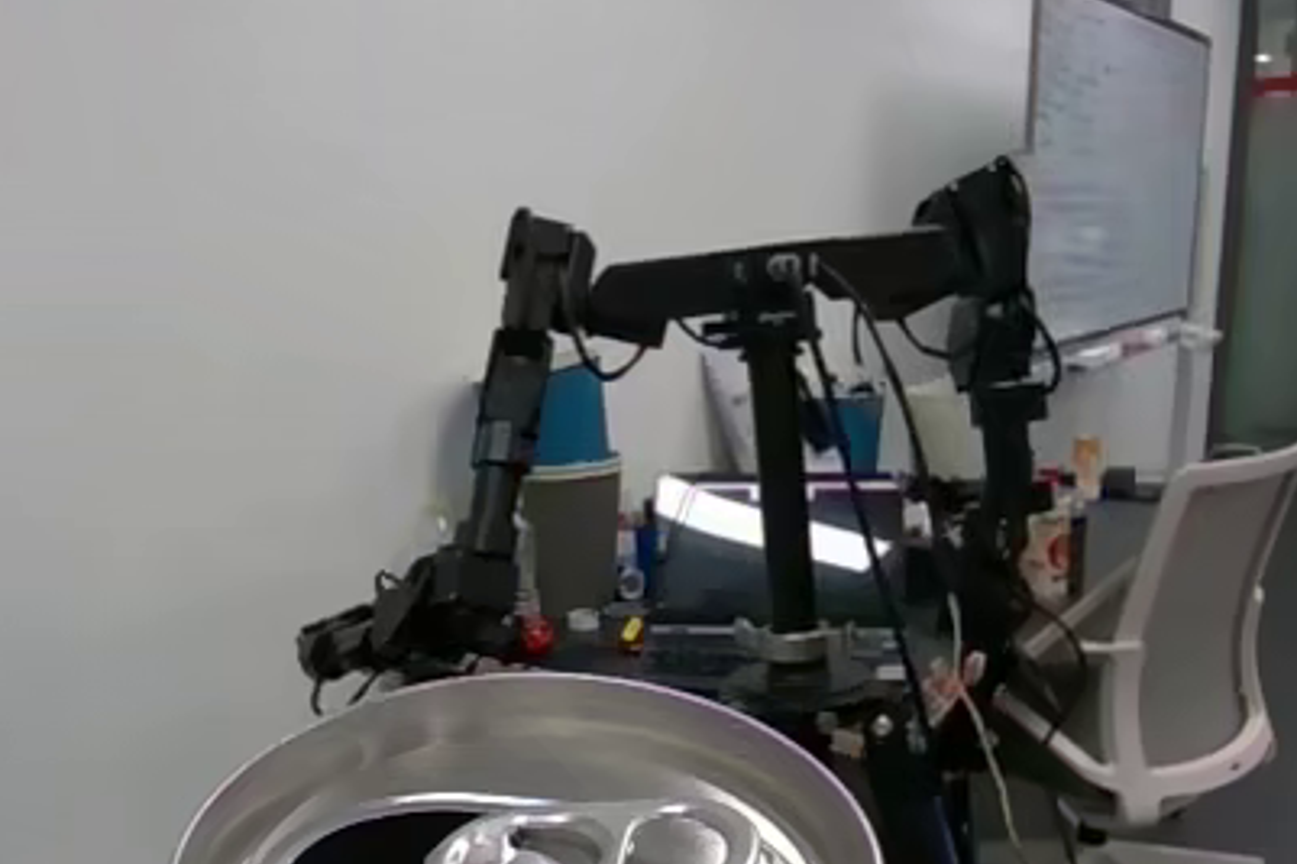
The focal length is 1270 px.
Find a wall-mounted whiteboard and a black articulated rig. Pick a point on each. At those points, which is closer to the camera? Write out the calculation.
Wall-mounted whiteboard: at (1104, 160), depth: about 341.9 cm
Black articulated rig: at (784, 461), depth: about 81.9 cm
Comparison: 81.9 < 341.9
Closer to the camera: black articulated rig
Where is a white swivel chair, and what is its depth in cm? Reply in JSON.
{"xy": [1175, 687], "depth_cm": 210.3}
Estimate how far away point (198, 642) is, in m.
1.68
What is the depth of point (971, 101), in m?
3.45
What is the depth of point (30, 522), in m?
1.48
